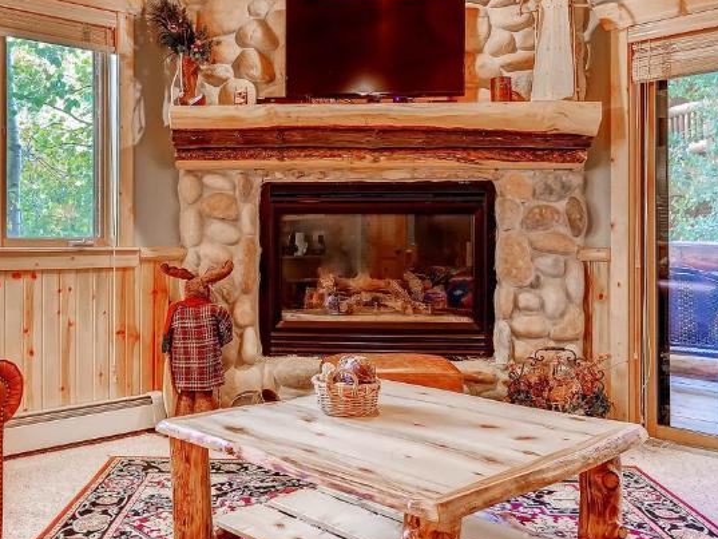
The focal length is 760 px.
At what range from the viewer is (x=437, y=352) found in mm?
4000

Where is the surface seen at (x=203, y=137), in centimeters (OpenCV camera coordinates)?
(-76, -65, 363)

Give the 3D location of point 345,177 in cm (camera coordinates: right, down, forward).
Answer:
(-8, -48, 391)

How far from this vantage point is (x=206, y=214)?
3911mm

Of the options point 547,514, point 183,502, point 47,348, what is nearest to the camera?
point 183,502

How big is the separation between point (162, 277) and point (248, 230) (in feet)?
1.69

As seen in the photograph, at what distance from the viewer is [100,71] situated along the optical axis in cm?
371

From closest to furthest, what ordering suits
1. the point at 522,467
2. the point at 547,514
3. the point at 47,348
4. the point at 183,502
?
the point at 522,467 < the point at 183,502 < the point at 547,514 < the point at 47,348

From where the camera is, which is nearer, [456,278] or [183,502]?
[183,502]

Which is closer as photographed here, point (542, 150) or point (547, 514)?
point (547, 514)

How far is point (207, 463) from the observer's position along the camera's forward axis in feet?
6.94

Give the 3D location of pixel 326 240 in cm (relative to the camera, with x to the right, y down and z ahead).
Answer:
(-18, -16, 407)

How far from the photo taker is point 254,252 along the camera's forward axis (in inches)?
155

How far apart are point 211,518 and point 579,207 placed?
2.56 metres

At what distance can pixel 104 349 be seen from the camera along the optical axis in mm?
3721

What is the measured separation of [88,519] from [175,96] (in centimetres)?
203

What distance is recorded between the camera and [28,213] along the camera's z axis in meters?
3.47

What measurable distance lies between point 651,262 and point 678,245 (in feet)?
0.47

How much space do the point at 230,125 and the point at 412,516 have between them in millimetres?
2432

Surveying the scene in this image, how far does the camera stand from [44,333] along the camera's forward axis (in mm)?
3498

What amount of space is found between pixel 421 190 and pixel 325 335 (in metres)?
0.90

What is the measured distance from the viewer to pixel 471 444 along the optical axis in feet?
6.37

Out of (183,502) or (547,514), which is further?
(547,514)
